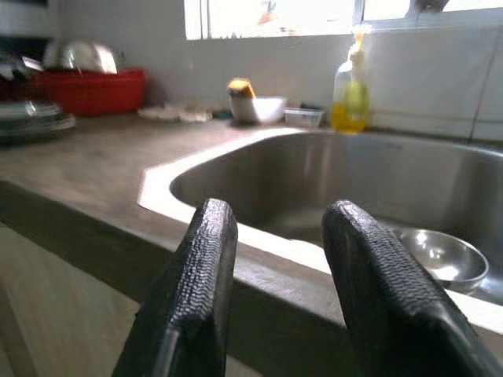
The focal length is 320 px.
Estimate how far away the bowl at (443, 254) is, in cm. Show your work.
Actual size ≈ 14.1 cm
Edge pixels: (408, 227), (479, 282)
Size in the image = √((479 − 408)² + (282 − 227)²) = 90 px
Depth = focal length × actual size / size in the image = 320 × 14.1 / 90 = 50.1 cm
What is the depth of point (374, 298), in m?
0.064
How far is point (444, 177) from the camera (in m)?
0.567
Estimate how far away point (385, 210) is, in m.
0.643
